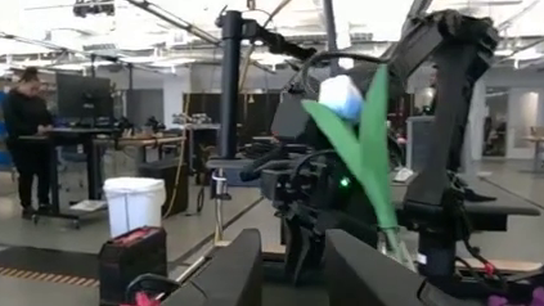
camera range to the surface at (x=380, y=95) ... 44.3 centimetres
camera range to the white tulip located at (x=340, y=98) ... 45.3 centimetres
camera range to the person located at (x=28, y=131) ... 378.4 centimetres
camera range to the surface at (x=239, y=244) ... 9.3 centimetres
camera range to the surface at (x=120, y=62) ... 511.0 centimetres
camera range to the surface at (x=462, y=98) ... 60.9 centimetres
